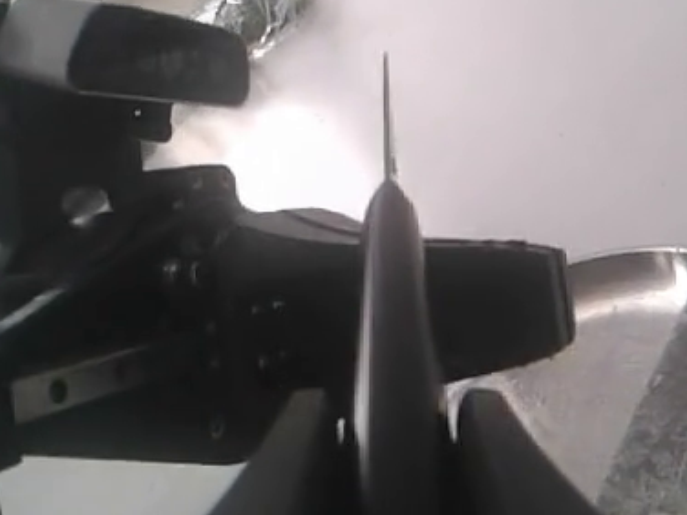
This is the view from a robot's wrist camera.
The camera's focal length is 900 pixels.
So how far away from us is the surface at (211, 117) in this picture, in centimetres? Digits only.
84.6

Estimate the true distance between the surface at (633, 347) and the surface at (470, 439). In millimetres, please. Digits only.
304

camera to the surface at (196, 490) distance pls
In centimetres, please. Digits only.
49.9

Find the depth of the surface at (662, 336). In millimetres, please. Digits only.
377

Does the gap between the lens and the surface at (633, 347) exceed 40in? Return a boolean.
False

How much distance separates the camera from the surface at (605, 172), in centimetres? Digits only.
47.6

